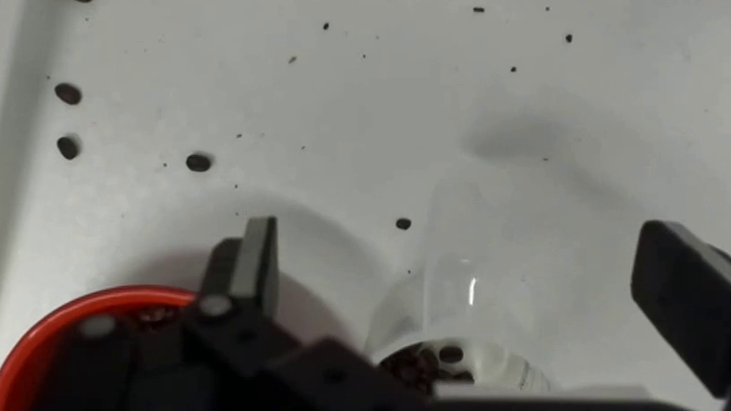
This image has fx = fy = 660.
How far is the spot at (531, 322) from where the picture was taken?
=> Approx. 30.9 cm.
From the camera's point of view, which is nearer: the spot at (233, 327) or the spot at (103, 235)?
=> The spot at (233, 327).
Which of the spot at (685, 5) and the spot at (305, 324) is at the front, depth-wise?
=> The spot at (685, 5).
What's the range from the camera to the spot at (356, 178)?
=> Approx. 30.0 cm.
